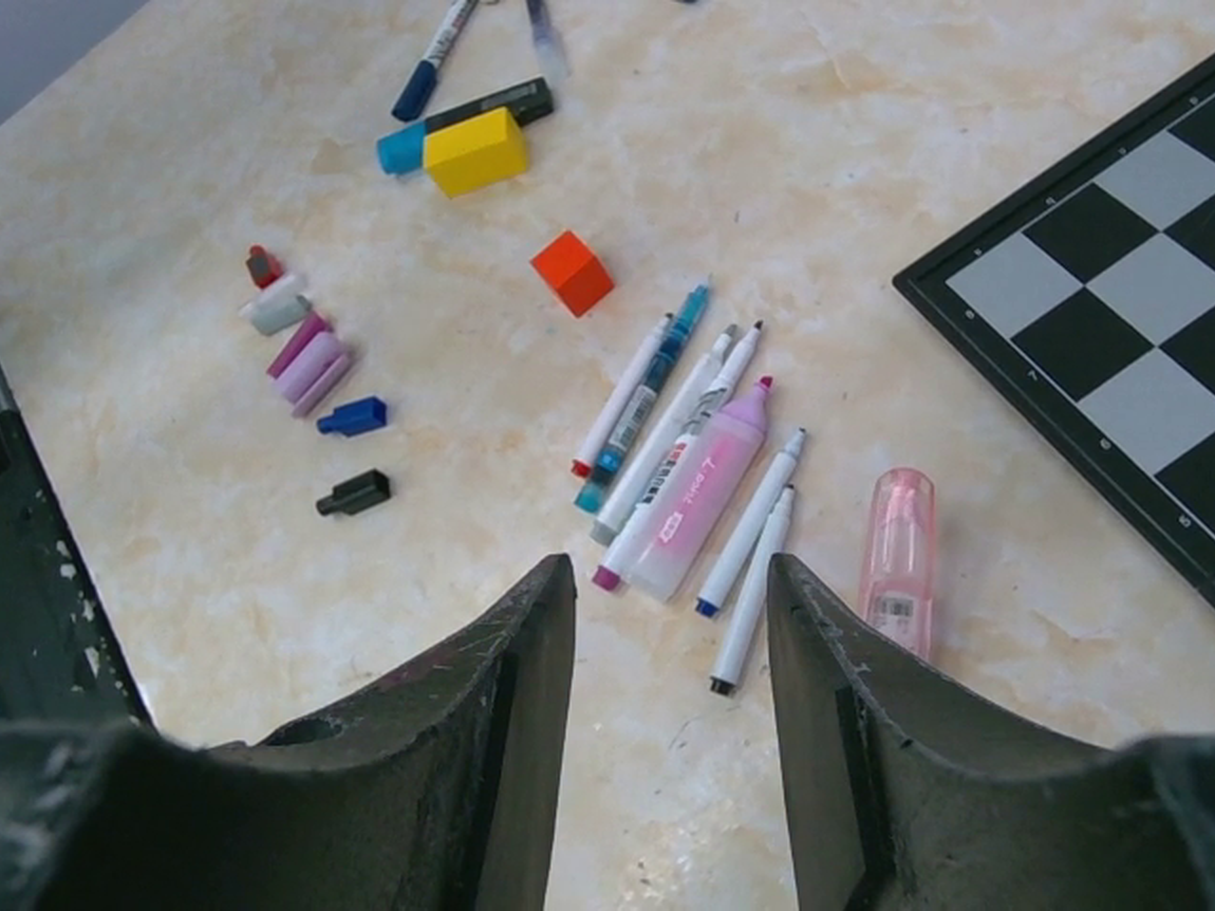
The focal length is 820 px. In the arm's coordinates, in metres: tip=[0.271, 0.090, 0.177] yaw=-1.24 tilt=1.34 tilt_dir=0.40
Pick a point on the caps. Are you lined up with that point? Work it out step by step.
Caps: pixel (306, 352)
Spot straight below the gripper: (802, 721)
Error right in the picture ≈ -0.237 m
Error up in the picture ≈ 0.186 m
Picture right, in the arm's axes = (cos(yaw), sin(yaw)) = (cos(-1.24), sin(-1.24)) = (0.325, -0.946)
Picture up, in the arm's axes = (-sin(yaw), cos(yaw)) = (0.946, 0.325)
Move = error right × picture right + error up × picture up = -0.237 × (0.325, -0.946) + 0.186 × (0.946, 0.325) = (0.099, 0.285) m
New position = tip + move = (0.271, 0.090) + (0.099, 0.285) = (0.370, 0.375) m
Distance to move = √(0.099² + 0.285²) = 0.302 m
Lined up (within 0.02 m)? 0.302 ≥ 0.02, so no
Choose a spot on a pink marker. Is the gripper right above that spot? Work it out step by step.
Pink marker: pixel (701, 503)
Spot straight below the gripper: (802, 721)
Error right in the picture ≈ -0.033 m
Error up in the picture ≈ 0.082 m
Picture right, in the arm's axes = (cos(yaw), sin(yaw)) = (cos(-1.24), sin(-1.24)) = (0.325, -0.946)
Picture up, in the arm's axes = (-sin(yaw), cos(yaw)) = (0.946, 0.325)
Move = error right × picture right + error up × picture up = -0.033 × (0.325, -0.946) + 0.082 × (0.946, 0.325) = (0.067, 0.058) m
New position = tip + move = (0.271, 0.090) + (0.067, 0.058) = (0.338, 0.148) m
Distance to move = √(0.067² + 0.058²) = 0.089 m
Lined up (within 0.02 m)? 0.089 ≥ 0.02, so no
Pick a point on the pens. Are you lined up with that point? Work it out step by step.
Pens: pixel (686, 456)
Spot straight below the gripper: (802, 721)
Error right in the picture ≈ -0.040 m
Error up in the picture ≈ 0.105 m
Picture right, in the arm's axes = (cos(yaw), sin(yaw)) = (cos(-1.24), sin(-1.24)) = (0.325, -0.946)
Picture up, in the arm's axes = (-sin(yaw), cos(yaw)) = (0.946, 0.325)
Move = error right × picture right + error up × picture up = -0.040 × (0.325, -0.946) + 0.105 × (0.946, 0.325) = (0.086, 0.072) m
New position = tip + move = (0.271, 0.090) + (0.086, 0.072) = (0.357, 0.162) m
Distance to move = √(0.086² + 0.072²) = 0.112 m
Lined up (within 0.02 m)? 0.112 ≥ 0.02, so no
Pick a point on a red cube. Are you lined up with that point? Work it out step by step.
Red cube: pixel (572, 270)
Spot straight below the gripper: (802, 721)
Error right in the picture ≈ -0.090 m
Error up in the picture ≈ 0.199 m
Picture right, in the arm's axes = (cos(yaw), sin(yaw)) = (cos(-1.24), sin(-1.24)) = (0.325, -0.946)
Picture up, in the arm's axes = (-sin(yaw), cos(yaw)) = (0.946, 0.325)
Move = error right × picture right + error up × picture up = -0.090 × (0.325, -0.946) + 0.199 × (0.946, 0.325) = (0.159, 0.150) m
New position = tip + move = (0.271, 0.090) + (0.159, 0.150) = (0.430, 0.240) m
Distance to move = √(0.159² + 0.150²) = 0.219 m
Lined up (within 0.02 m)? 0.219 ≥ 0.02, so no
